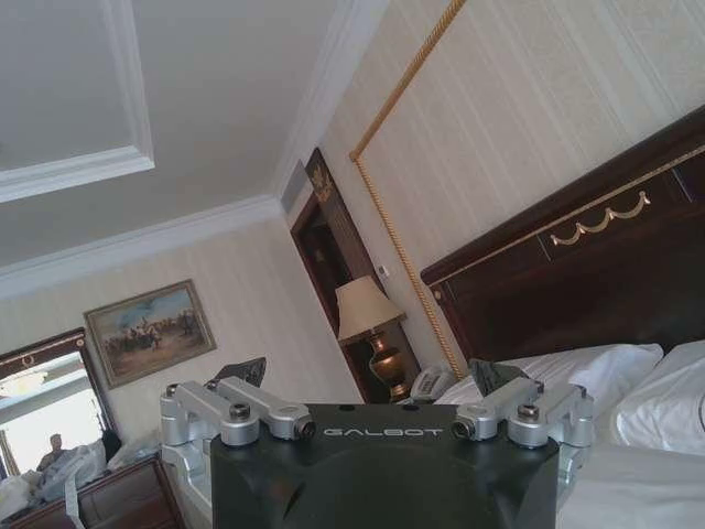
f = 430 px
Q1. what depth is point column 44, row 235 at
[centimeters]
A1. 291.7

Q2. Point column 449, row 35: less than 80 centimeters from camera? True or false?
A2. False

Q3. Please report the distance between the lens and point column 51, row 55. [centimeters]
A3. 179.9

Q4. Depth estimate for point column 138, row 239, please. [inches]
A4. 137.9

